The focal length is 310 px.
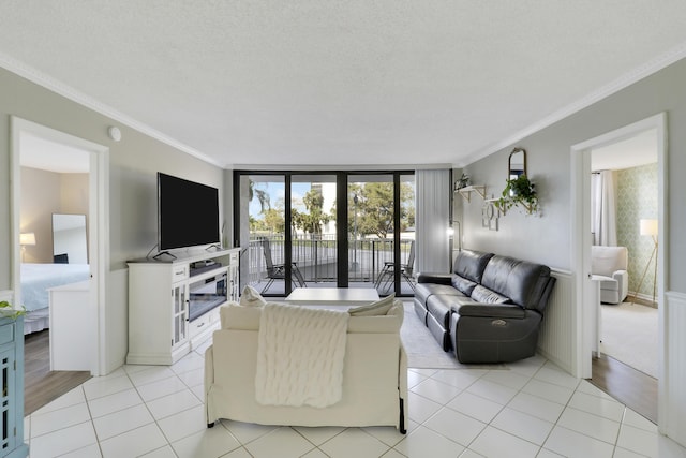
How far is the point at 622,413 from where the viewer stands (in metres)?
2.24

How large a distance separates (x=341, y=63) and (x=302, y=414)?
7.52 feet

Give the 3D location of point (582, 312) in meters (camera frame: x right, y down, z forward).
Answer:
(2.14, 0.75, 2.77)

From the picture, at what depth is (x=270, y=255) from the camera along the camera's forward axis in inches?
218

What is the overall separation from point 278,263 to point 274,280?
35cm

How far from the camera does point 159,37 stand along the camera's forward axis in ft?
5.62

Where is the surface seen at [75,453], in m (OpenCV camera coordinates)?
(-1.58, 1.32, 1.84)

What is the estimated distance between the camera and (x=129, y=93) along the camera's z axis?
2.46m

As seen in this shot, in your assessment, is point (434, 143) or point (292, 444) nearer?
point (292, 444)

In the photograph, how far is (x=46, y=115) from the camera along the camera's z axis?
2.28 m

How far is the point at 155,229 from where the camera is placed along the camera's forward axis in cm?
357

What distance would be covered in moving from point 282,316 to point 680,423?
101 inches

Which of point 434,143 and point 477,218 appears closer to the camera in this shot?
point 434,143

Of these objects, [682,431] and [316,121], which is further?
[316,121]

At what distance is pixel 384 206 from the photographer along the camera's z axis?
555 centimetres

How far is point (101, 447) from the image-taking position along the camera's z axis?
189 centimetres

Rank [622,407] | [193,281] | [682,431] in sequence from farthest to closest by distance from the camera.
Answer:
[193,281] > [622,407] > [682,431]

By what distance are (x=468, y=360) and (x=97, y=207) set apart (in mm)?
3736

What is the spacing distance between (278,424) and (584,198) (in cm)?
312

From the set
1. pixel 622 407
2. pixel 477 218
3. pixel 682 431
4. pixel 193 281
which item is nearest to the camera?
pixel 682 431

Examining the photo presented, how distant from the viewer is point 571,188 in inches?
112

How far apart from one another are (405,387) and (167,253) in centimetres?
272

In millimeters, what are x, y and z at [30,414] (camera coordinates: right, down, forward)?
(-2231, 1324, 2217)
